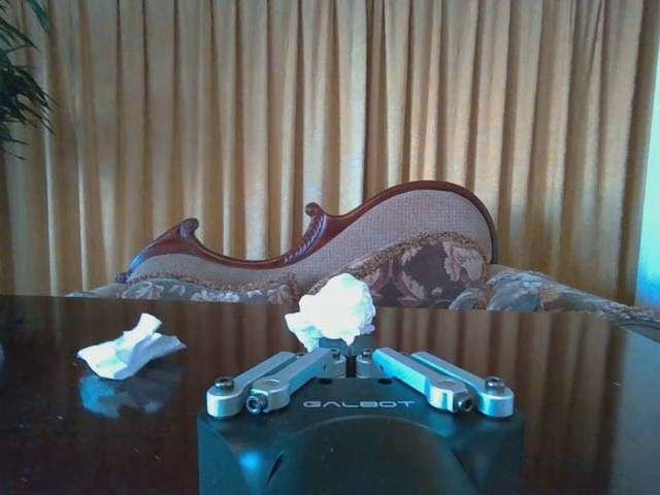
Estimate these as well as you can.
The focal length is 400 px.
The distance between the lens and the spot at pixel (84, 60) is 2293 mm.
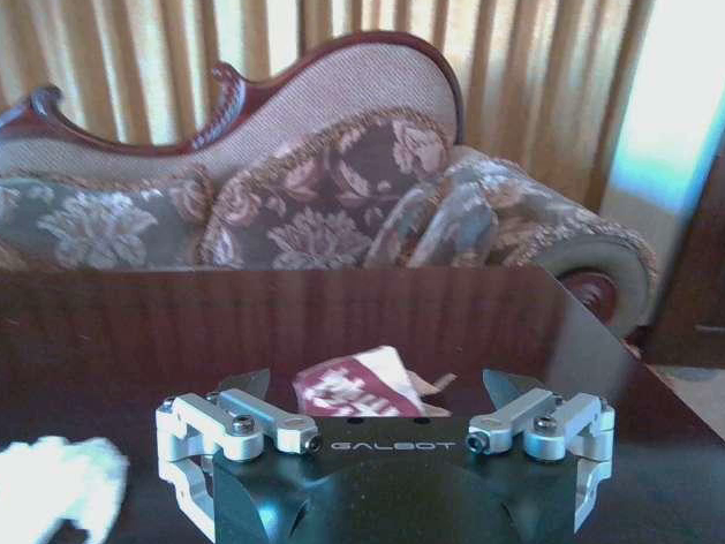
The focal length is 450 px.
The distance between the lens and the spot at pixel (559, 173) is 2316 mm.
